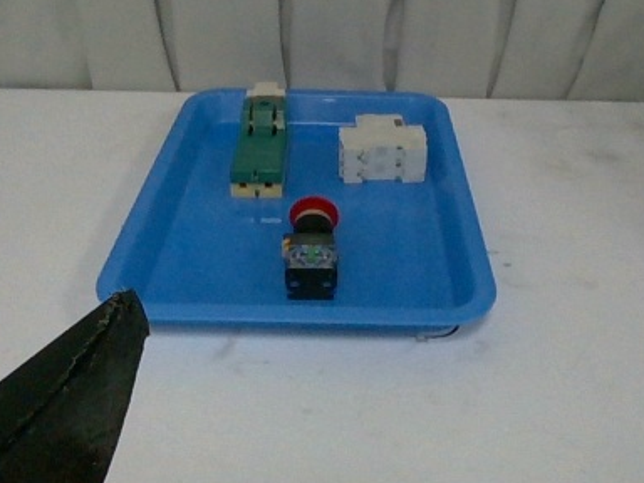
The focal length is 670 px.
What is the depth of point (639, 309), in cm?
46.9
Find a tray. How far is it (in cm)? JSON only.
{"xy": [185, 233], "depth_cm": 53.1}
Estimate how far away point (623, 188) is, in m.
0.602
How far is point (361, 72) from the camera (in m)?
0.731
